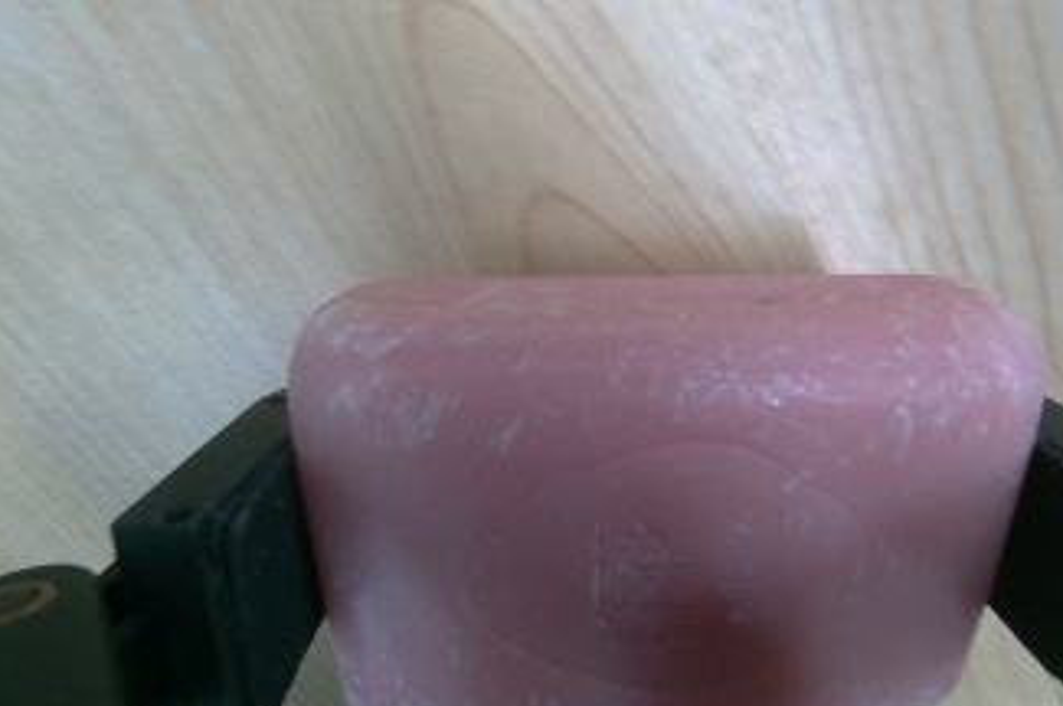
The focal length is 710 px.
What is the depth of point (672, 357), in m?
0.06
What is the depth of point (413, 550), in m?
0.07
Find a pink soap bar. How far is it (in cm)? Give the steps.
Location: (662, 482)
Opposite edges: (309, 506), (1013, 500)
Apparent size = √((1013 − 309)² + (506 − 500)²) = 704 px
True size ≈ 6.9 cm
Depth = focal length × true size / apparent size = 710 × 6.9 / 704 = 7.0 cm
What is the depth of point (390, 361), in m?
0.06
